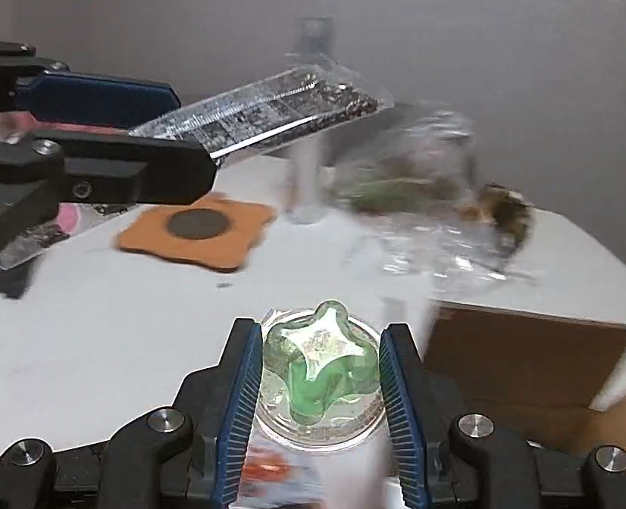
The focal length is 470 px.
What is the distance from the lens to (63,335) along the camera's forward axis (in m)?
0.42

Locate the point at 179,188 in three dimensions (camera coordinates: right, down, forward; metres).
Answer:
(-0.034, -0.017, 0.115)

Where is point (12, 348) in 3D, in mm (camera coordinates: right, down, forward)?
(-301, 100, 393)

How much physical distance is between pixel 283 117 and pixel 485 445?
98 mm

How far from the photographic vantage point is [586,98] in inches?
39.80

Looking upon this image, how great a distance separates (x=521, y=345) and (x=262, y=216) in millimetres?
493

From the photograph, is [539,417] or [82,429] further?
[82,429]

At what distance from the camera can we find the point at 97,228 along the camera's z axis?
2.004 ft

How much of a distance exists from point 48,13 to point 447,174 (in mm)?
1516

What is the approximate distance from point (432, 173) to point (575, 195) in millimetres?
803

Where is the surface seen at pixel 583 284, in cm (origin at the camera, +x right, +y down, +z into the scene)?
(38.2, 4.9, 58.1)

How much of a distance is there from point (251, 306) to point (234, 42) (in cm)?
96.9

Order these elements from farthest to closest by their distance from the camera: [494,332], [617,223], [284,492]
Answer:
[617,223]
[284,492]
[494,332]

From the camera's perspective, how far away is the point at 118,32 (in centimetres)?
127.4

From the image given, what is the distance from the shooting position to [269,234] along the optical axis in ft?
2.10

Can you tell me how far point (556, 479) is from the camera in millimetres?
65

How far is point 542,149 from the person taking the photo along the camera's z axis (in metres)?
1.11

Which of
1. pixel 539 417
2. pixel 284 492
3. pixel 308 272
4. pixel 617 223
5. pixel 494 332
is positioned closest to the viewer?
pixel 494 332

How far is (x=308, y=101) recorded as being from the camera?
0.13 m

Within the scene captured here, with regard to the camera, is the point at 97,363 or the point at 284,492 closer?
the point at 284,492

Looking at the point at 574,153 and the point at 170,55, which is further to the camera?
the point at 170,55

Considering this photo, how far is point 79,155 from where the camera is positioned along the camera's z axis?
8.8cm

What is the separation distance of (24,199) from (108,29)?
1.52 metres
